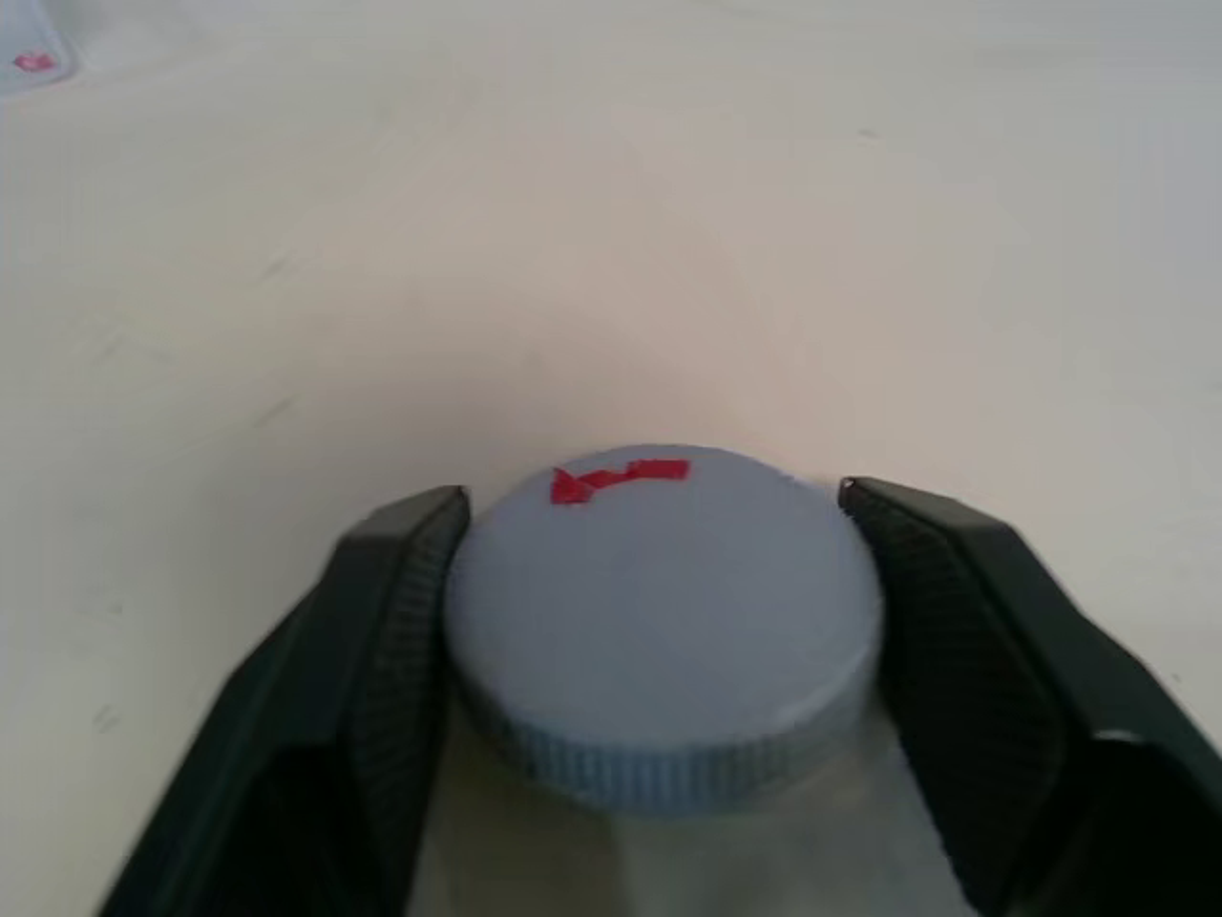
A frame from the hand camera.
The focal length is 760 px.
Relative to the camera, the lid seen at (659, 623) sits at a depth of 3 in.
